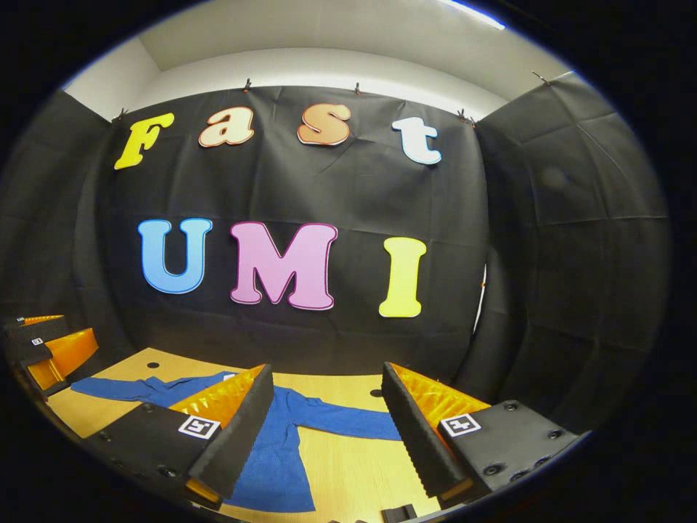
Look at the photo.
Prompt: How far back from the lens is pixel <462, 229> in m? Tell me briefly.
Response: Depth: 0.832m.

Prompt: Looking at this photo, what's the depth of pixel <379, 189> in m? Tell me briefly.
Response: I'd say 0.778m.

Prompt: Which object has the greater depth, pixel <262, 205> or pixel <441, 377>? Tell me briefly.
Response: Pixel <441, 377> sits farther back.

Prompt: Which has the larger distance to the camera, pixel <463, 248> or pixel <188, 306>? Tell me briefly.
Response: Pixel <463, 248> sits farther back.

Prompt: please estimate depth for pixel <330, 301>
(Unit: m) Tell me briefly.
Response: It's roughly 0.745m from the lens.

